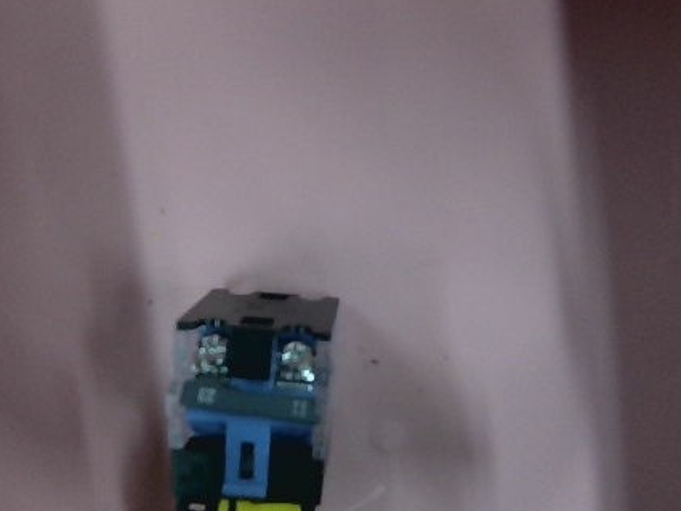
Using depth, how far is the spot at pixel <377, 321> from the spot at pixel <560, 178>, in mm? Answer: Around 52 mm, point to point.
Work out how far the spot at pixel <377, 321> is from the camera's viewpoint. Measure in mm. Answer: Estimated at 172 mm.
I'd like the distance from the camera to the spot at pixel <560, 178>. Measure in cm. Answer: Around 16.5 cm.
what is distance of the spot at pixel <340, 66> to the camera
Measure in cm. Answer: Maybe 16.4 cm.
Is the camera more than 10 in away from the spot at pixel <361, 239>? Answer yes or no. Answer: no
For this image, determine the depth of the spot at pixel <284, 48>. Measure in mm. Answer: 164 mm from the camera.
